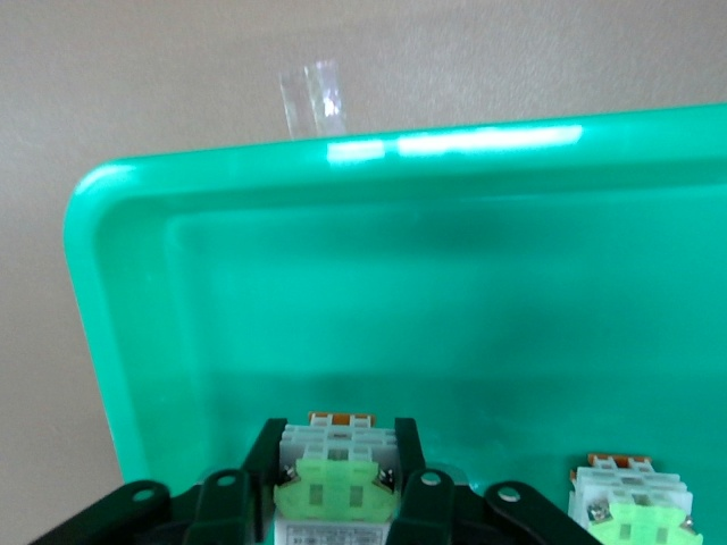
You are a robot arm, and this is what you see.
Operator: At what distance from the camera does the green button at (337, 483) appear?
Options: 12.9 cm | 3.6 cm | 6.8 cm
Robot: 12.9 cm
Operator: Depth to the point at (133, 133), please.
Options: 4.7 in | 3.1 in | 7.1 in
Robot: 7.1 in
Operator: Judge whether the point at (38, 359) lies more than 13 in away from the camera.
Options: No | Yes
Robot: No
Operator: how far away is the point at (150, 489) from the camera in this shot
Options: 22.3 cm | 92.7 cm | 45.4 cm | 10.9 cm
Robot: 10.9 cm
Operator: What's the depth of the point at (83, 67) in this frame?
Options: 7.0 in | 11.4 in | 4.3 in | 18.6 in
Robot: 7.0 in
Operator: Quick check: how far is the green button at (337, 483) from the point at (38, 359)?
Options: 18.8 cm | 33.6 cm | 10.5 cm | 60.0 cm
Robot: 18.8 cm
